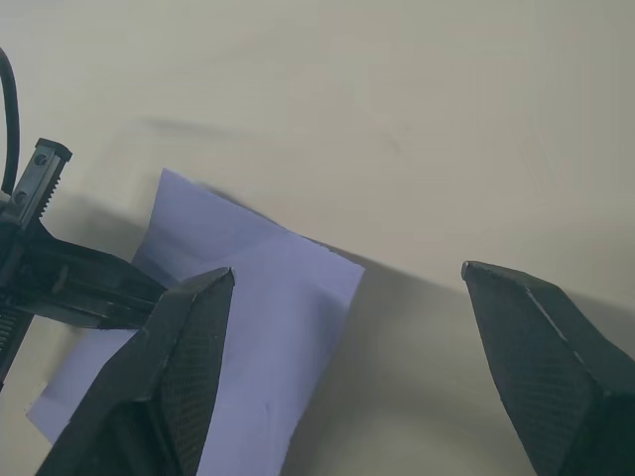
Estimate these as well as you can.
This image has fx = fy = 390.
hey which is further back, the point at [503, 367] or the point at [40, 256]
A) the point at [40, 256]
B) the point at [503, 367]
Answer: A
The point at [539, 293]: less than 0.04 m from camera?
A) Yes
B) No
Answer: B
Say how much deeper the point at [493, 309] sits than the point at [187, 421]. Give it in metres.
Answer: 0.021 m.
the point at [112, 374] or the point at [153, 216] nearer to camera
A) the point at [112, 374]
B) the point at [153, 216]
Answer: A
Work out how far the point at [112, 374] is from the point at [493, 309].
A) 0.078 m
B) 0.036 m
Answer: A
